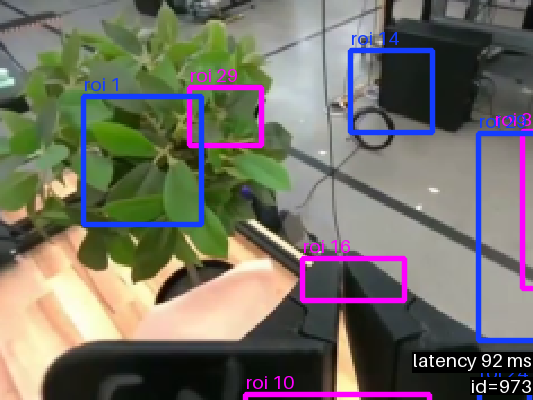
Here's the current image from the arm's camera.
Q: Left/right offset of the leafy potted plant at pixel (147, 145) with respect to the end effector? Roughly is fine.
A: 12 centimeters to the left
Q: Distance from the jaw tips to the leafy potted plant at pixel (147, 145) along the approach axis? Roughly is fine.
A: 14 centimeters
